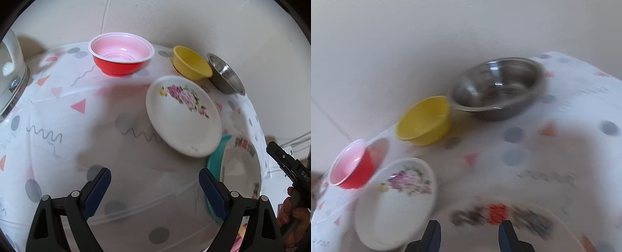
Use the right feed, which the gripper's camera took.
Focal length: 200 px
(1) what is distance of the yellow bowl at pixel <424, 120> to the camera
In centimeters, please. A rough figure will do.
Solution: About 39 centimetres.
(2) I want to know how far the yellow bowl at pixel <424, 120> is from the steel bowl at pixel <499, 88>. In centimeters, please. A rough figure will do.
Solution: About 16 centimetres.
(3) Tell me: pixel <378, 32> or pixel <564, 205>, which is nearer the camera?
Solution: Pixel <564, 205>.
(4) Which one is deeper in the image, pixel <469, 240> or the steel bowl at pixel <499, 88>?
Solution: The steel bowl at pixel <499, 88>.
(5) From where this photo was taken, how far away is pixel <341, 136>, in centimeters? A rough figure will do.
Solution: About 45 centimetres.
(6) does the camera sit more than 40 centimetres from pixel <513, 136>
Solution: No.
